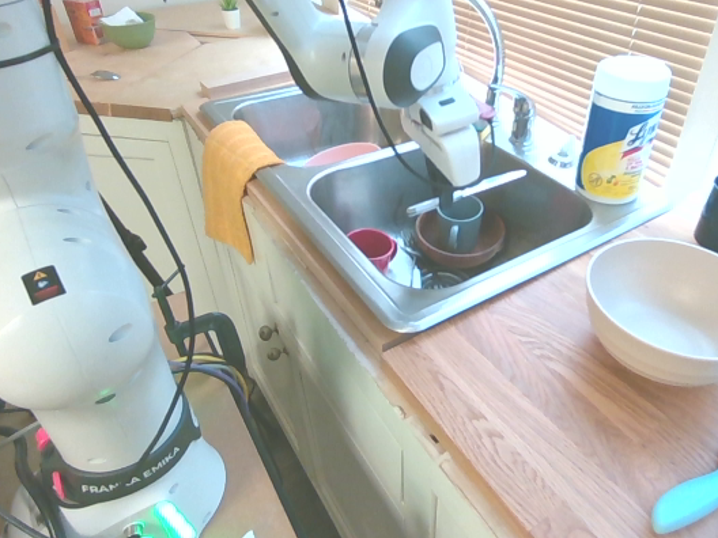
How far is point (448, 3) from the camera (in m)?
0.634
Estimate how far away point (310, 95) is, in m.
0.662
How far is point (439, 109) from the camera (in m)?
0.675
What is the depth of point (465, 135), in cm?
68.2
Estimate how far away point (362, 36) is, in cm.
59.0
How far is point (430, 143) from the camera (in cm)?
74.9
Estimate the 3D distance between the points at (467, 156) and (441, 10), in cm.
17.9
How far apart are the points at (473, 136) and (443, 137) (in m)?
0.039
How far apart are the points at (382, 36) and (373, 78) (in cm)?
4.6
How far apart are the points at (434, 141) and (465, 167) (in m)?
0.070
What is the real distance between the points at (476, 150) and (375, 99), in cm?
15.7
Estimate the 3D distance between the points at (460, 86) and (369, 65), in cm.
16.2
